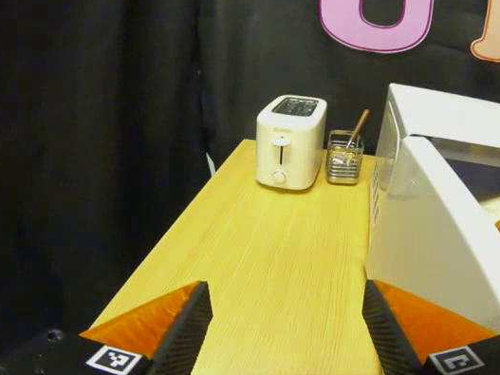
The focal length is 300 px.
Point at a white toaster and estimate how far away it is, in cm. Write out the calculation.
Pixel: (292, 116)
Edges: (255, 140), (322, 144)
Size in pixels = sqrt((322 - 255)**2 + (144 - 140)**2) = 67 px
Real size ~ 13.3 cm
Depth = focal length * real size / size in pixels = 300 * 13.3 / 67 = 59.6 cm
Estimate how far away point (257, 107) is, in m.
0.812
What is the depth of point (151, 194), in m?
0.710
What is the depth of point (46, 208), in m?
0.417
